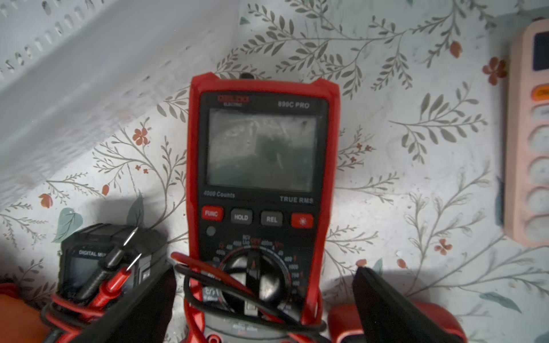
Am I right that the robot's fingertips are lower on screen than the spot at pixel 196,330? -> nope
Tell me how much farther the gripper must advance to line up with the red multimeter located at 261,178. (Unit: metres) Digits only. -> 0.025
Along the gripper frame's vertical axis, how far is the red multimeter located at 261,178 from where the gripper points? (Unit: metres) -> up 0.039
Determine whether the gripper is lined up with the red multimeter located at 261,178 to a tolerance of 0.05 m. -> yep
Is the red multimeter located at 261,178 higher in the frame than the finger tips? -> yep
